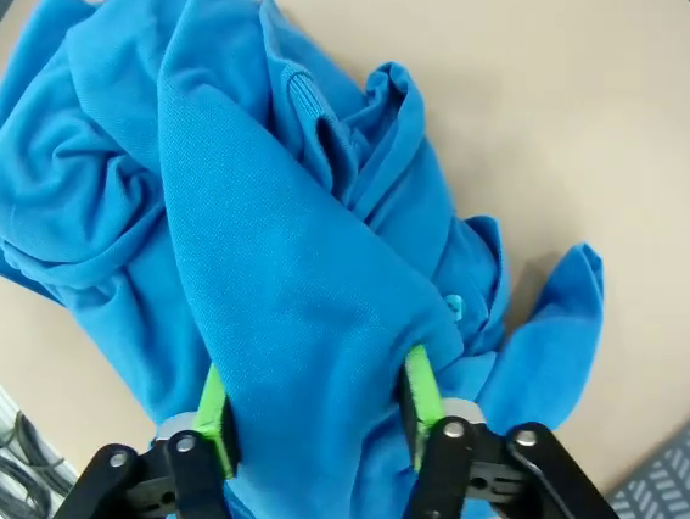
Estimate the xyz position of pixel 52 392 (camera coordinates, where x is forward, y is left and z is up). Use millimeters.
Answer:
(298, 242, -109)

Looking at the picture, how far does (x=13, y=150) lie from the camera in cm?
12.9

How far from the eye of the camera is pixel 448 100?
0.217 metres

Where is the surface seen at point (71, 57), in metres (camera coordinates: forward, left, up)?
(0.132, 0.102, 0.077)

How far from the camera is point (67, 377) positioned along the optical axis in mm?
291

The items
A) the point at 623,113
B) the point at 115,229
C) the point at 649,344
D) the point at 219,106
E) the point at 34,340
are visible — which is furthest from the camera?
the point at 34,340

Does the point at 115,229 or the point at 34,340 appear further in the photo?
the point at 34,340

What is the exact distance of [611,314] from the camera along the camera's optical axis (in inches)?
9.02

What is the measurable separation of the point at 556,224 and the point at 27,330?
38.6cm

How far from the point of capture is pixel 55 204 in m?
0.135

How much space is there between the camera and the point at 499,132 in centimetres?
21.7

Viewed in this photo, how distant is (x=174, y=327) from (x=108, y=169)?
0.206ft

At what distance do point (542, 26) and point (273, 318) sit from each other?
8.17 inches

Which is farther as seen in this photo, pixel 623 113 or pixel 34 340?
pixel 34 340

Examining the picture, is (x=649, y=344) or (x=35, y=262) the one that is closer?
(x=35, y=262)

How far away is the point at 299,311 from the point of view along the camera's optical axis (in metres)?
0.124

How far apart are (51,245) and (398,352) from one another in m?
0.129

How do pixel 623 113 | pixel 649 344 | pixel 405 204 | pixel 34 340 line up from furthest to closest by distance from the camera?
pixel 34 340 → pixel 649 344 → pixel 623 113 → pixel 405 204

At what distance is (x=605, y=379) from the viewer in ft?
0.780

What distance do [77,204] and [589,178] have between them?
0.244m

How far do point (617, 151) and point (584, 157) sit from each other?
0.022 metres

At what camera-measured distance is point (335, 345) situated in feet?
0.418

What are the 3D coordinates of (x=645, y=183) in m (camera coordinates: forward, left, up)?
(0.210, -0.173, 0.045)
